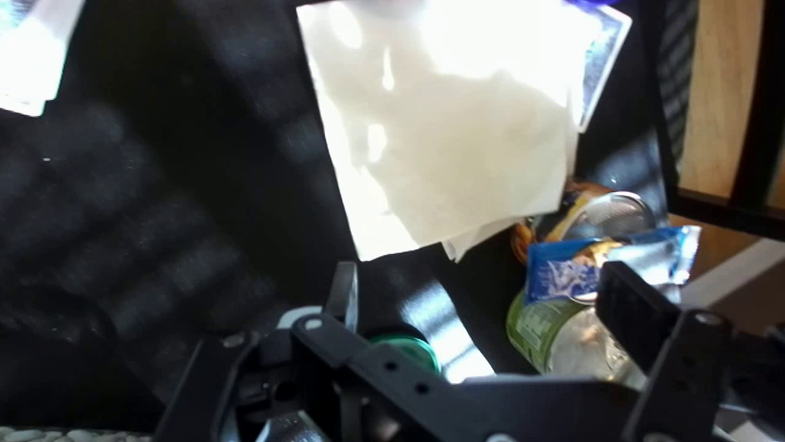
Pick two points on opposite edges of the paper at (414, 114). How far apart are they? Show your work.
Physical span ≈ 18.1 cm
Edges: (325, 135), (572, 78)
Span in the image = √((572 - 325)² + (135 - 78)²) = 253 px
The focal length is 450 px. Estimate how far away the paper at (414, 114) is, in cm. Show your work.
Distance = focal length × physical span / span in the image = 450 × 18.1 / 253 = 32.2 cm
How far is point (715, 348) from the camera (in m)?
0.099
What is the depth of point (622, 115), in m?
0.358
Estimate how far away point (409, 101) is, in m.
0.302
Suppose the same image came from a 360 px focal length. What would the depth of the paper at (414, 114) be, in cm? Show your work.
Distance = focal length × physical span / span in the image = 360 × 18.1 / 253 = 25.8 cm
